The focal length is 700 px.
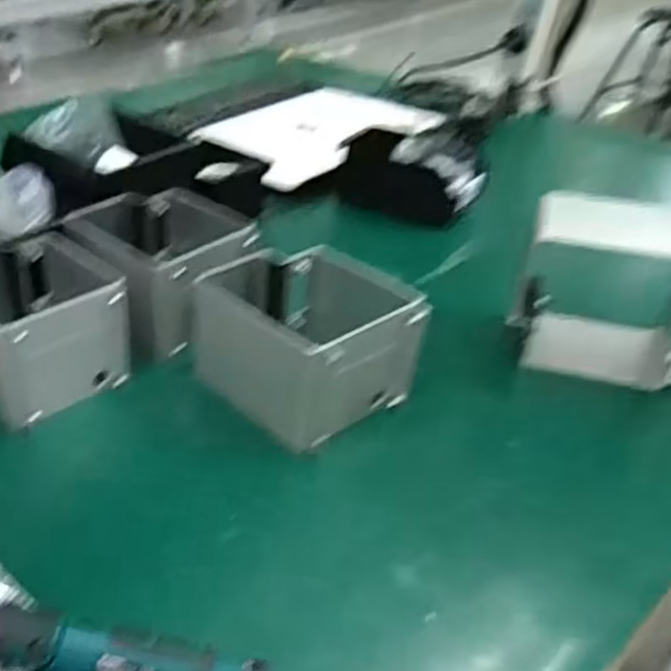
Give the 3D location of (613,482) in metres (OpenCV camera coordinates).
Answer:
(0.226, 0.129, 0.648)

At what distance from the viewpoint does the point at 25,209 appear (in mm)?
766

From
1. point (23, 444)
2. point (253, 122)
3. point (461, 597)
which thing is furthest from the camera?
point (253, 122)

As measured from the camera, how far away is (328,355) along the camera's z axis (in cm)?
55.9

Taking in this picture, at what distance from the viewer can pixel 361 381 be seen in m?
0.62

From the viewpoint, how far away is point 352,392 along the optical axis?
0.62 m

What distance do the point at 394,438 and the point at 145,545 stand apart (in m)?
0.27

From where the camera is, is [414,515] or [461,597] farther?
[414,515]

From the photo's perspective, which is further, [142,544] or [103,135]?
[103,135]

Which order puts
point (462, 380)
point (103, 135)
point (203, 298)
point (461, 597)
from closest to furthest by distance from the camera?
1. point (461, 597)
2. point (203, 298)
3. point (462, 380)
4. point (103, 135)

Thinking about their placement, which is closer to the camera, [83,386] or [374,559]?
[374,559]

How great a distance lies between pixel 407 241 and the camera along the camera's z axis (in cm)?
102.4

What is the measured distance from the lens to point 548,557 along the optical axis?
534 millimetres

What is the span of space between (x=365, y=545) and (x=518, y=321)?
0.963ft

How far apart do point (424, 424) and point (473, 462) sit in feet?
0.19

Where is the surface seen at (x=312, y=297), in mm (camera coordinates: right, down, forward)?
(-28, -33, 712)

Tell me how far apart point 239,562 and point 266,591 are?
3.3cm

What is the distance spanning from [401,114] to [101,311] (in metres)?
0.80

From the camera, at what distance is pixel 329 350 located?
560mm

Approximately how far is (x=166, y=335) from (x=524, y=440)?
1.130 feet

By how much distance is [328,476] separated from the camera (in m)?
0.61

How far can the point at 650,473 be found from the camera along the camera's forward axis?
65.5cm

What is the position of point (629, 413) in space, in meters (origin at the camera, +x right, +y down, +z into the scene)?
(0.259, 0.080, 0.724)
